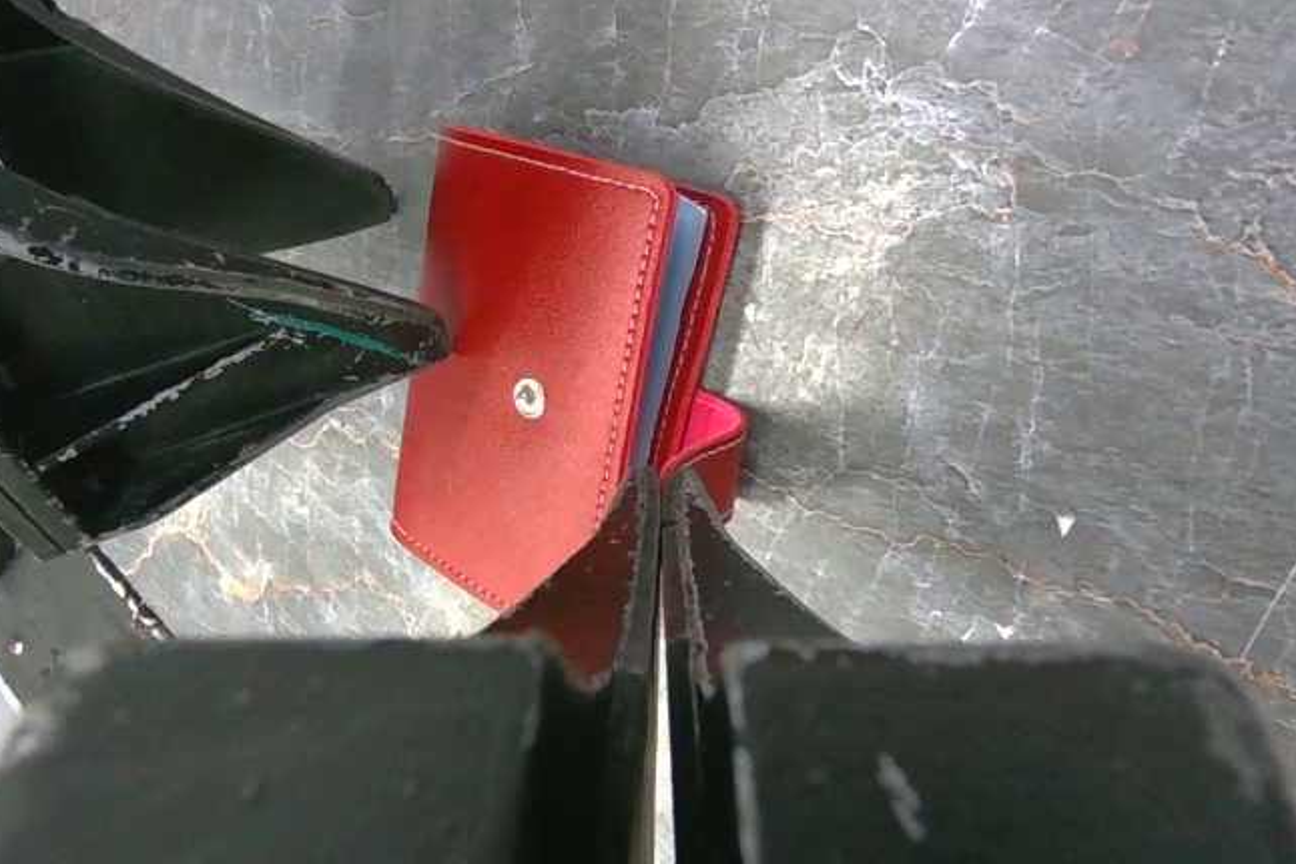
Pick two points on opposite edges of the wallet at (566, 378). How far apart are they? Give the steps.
Real size: about 6.8 cm
Opposite edges: (440, 363), (725, 399)
Apparent size = sqrt((725 - 440)^2 + (399 - 363)^2) = 287 px
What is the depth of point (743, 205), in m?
0.180
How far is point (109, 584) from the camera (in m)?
0.358
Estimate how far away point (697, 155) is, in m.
0.184
